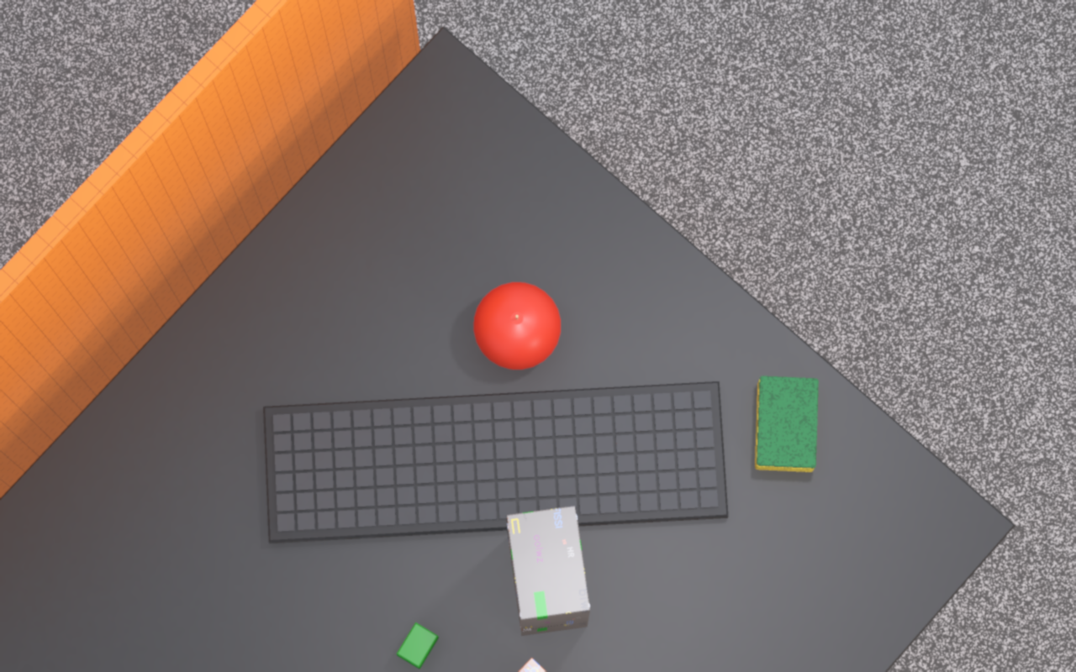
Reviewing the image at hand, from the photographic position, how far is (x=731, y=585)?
9.695 ft

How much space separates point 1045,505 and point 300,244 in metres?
1.10

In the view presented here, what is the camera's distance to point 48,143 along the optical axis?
3.76 metres

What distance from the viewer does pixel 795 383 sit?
9.706ft

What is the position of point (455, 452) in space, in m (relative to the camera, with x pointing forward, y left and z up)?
(2.964, 0.078, -0.110)

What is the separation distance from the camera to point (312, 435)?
2.97m

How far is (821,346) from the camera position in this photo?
3.72 metres

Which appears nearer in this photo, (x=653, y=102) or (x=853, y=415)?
(x=853, y=415)

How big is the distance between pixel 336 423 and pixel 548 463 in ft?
0.67

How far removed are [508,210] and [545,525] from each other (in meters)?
0.37

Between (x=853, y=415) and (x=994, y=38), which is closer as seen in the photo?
(x=853, y=415)

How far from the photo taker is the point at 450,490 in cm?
295.4

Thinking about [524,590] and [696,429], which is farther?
[696,429]

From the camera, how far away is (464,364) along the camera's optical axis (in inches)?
117.84

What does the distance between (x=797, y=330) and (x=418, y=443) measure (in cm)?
87.6

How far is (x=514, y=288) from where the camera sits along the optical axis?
2.94m

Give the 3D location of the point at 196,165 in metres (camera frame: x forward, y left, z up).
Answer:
(2.892, 0.315, 0.158)
